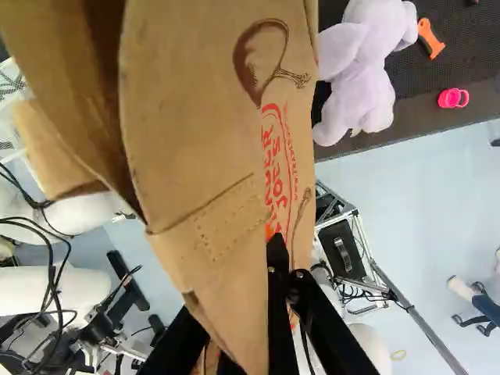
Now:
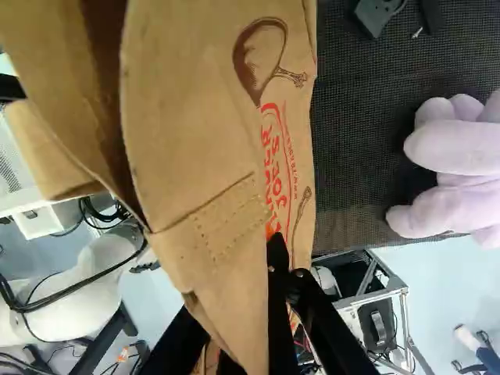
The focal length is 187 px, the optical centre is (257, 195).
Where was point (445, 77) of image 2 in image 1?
[331, 14]
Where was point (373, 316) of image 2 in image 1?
[336, 242]
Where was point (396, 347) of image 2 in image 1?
[365, 273]
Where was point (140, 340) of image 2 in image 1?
[152, 314]
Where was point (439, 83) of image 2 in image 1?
[327, 19]
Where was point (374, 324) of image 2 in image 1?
[339, 251]
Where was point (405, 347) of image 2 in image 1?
[370, 269]
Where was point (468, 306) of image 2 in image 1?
[456, 255]
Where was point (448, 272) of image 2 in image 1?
[429, 221]
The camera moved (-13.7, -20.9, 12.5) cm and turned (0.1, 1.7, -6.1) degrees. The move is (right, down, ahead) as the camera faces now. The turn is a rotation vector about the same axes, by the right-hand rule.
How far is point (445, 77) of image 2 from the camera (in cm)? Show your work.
Match in image 1: (331, 14)
Lens distortion: too large to triangulate
Estimated depth ≈ 34.1 cm
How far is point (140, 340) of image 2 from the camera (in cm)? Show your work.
Match in image 1: (152, 314)
Lens distortion: small
Corrected for the turn = (152, 314) rotated by (-0.1, -1.7, 6.1) degrees = (132, 304)
Disparity in y = 304 − 340 = -36 px
Pixels from centre = 304 − 195 = 109 px
Depth = (focal length × move down − pixels from centre × move ahead) ÷ disparity = (187 × (-20.9) − 109 × 12.5) ÷ (-36) = (-3908.3 − 1362.5) ÷ (-36) = -5270.8 ÷ (-36) = 146.4 cm
